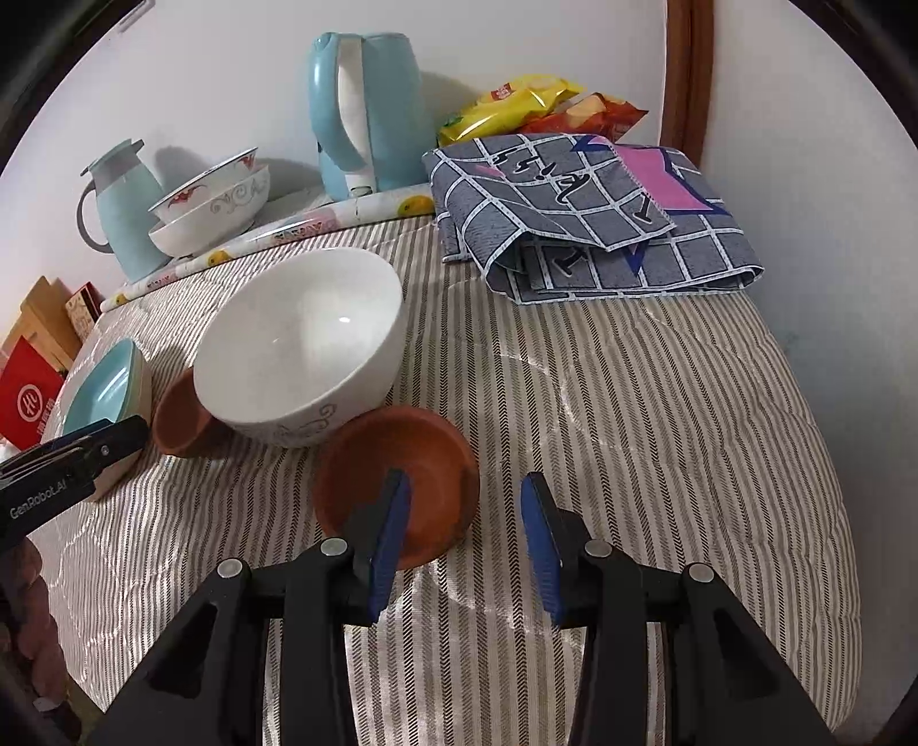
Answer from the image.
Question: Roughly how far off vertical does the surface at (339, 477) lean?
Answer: 34 deg.

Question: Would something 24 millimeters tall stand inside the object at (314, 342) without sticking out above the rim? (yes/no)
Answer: Yes.

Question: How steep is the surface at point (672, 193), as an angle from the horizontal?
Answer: 25 deg.

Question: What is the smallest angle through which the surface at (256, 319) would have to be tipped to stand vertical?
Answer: 33 deg.

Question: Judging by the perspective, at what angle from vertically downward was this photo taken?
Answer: 38 deg.

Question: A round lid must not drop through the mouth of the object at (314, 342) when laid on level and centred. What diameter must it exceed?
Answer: 115 millimeters.

